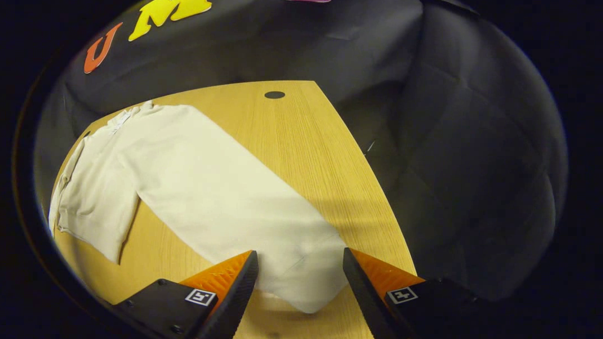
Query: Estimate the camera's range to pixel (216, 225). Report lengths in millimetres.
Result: 175 millimetres
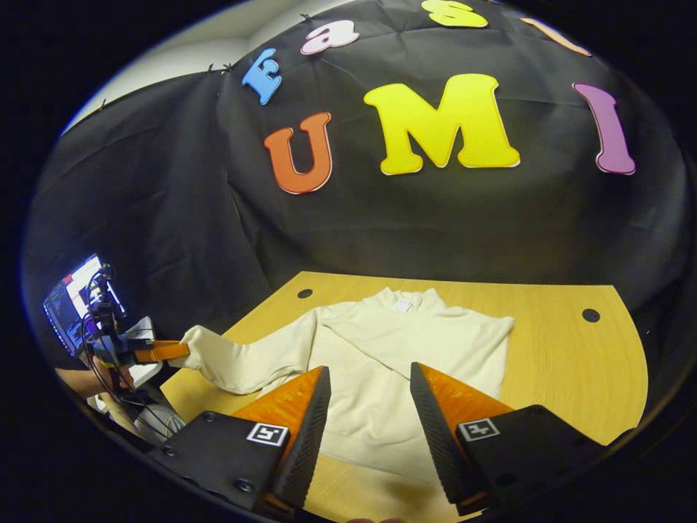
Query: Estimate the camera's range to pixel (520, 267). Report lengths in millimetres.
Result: 516 millimetres
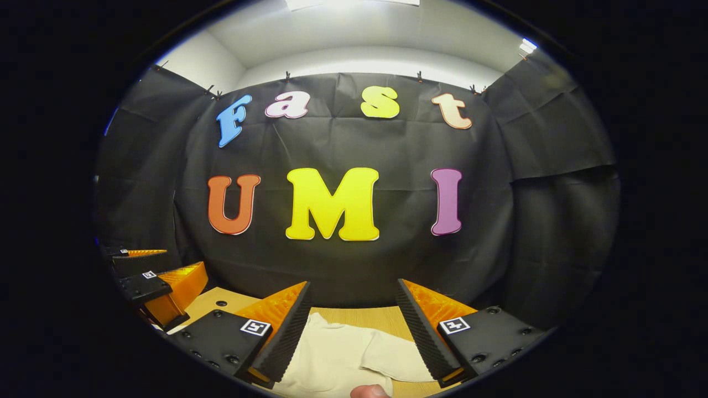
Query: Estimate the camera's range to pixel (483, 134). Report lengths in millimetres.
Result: 715 millimetres
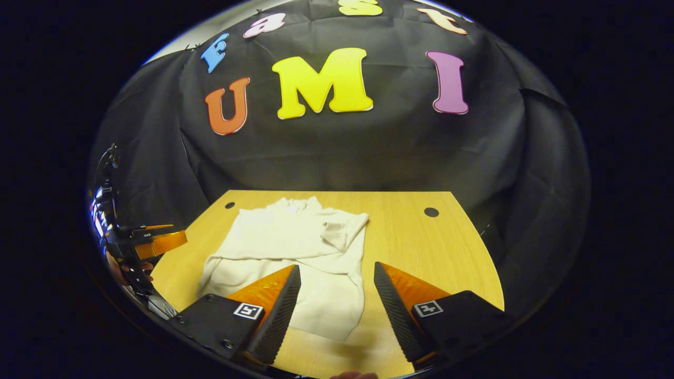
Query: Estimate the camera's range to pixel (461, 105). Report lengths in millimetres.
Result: 420 millimetres
